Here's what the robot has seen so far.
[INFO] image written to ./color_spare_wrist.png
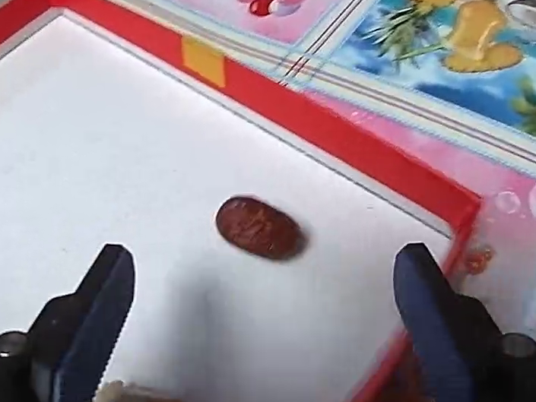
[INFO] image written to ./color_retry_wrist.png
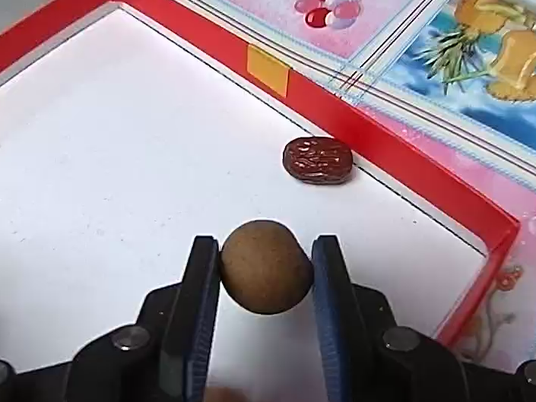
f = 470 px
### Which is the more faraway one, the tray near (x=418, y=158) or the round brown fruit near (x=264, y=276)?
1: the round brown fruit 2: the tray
2

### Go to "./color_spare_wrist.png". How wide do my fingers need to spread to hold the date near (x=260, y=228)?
1.8 centimeters

